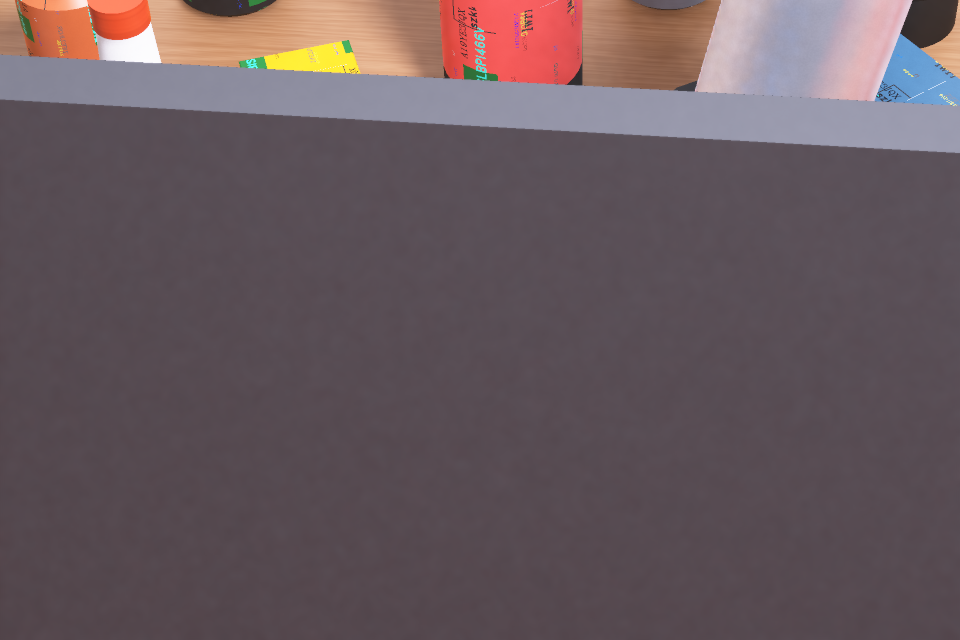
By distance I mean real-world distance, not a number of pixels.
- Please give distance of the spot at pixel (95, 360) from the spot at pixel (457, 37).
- They're about 0.61 metres apart.
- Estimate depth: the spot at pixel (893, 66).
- It's roughly 1.30 metres from the lens.
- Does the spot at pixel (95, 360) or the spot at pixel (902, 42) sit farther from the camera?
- The spot at pixel (902, 42), by depth.
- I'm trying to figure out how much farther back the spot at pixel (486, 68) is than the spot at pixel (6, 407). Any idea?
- 0.55 metres.
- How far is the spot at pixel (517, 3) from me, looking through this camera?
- About 1.22 metres.
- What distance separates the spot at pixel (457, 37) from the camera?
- 1.25 metres, roughly.
